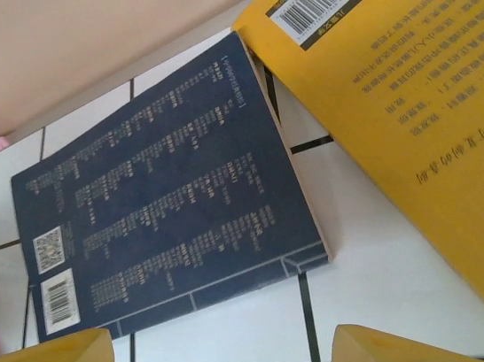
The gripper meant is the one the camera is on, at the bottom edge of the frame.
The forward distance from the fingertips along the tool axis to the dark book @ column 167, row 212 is 9.8 centimeters.
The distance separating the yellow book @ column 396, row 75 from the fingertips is 12.8 centimeters.
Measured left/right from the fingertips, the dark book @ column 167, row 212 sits 2.7 centimeters to the left.
